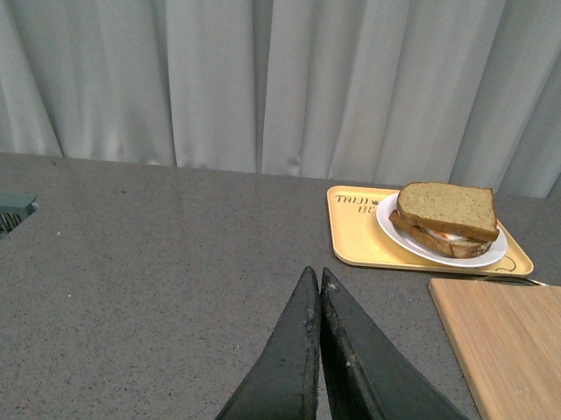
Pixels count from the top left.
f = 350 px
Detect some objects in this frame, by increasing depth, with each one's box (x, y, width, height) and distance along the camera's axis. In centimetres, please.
- wooden cutting board: [429, 278, 132, 142], 40.7 cm
- sandwich: [389, 182, 110, 76], 52.0 cm
- white plate: [376, 193, 132, 75], 53.1 cm
- yellow tray: [327, 186, 207, 90], 57.8 cm
- gray curtain: [0, 0, 561, 197], 64.5 cm

